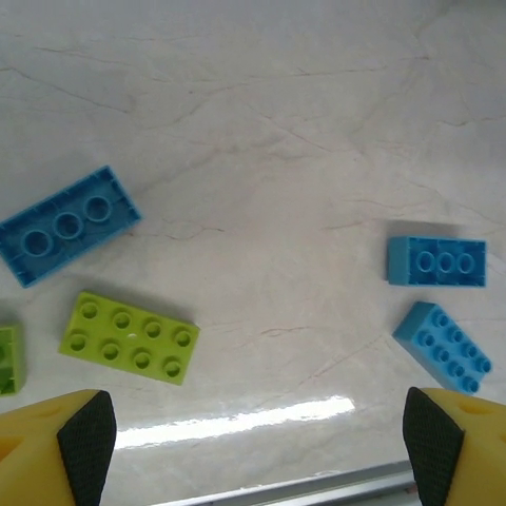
What width must the gripper clear to close on the blue brick located at [420, 260]? Reply in plain English. Answer: About 3.2 centimeters, judging by the image.
open gripper how much for the blue lego located at [37, 241]? Reply in plain English. Answer: 3.0 centimeters
Not the length, the width: how wide is the lime green lego located at [115, 334]? Reply in plain English. Answer: It measures about 3.1 centimeters.
Estimate the distance that separates the lime green lego located at [115, 334] and the blue brick located at [420, 260]. Reply in plain English. Answer: Somewhere around 19.0 centimeters.
Which of the blue brick located at [420, 260] and the lime green lego located at [115, 334] is at the front, depth-wise? Reply in plain English. Answer: The lime green lego is nearer.
Report the longest visible dimension of the lime green lego located at [115, 334]. Reply in plain English. Answer: Best guess, 6.1 centimeters.
